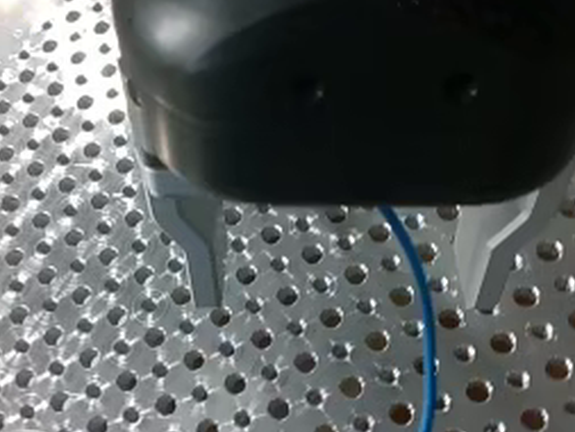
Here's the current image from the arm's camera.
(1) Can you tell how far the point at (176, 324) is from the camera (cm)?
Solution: 27.7
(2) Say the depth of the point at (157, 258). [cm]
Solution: 29.3
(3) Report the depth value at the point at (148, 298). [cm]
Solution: 28.5
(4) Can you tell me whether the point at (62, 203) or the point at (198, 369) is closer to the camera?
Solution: point at (198, 369)
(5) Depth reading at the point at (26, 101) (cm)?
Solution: 34.8
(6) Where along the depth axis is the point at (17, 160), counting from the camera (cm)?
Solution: 33.2
